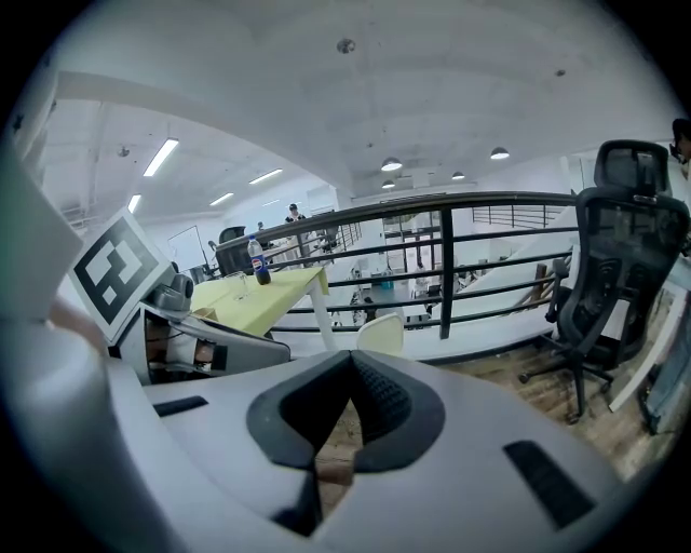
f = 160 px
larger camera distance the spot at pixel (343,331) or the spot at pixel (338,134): the spot at pixel (338,134)
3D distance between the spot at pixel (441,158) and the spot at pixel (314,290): 6.26 m
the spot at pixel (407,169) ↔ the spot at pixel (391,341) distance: 6.38 m
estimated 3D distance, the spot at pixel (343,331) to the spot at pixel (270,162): 5.08 m
